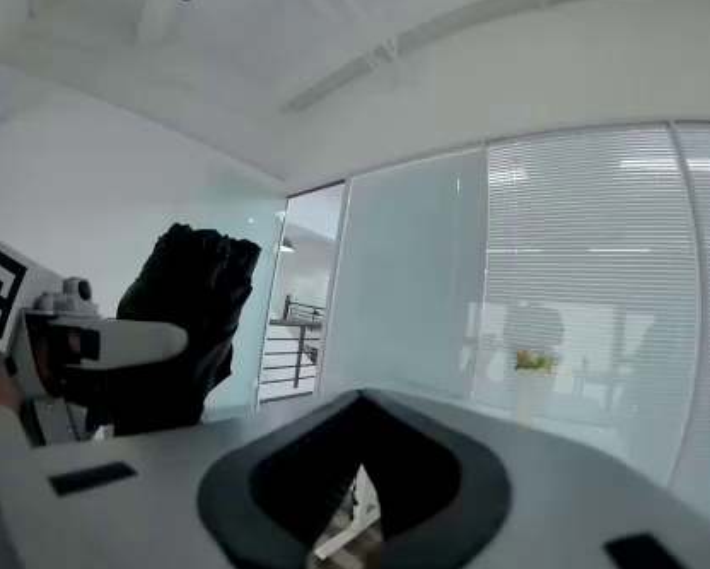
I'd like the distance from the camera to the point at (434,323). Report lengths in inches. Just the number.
55.1
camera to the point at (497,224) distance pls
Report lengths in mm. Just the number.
1231
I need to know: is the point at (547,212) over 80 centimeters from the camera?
Yes
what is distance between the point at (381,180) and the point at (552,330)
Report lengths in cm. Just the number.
145.6
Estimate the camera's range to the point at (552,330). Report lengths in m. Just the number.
1.002
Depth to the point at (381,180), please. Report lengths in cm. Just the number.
178.2
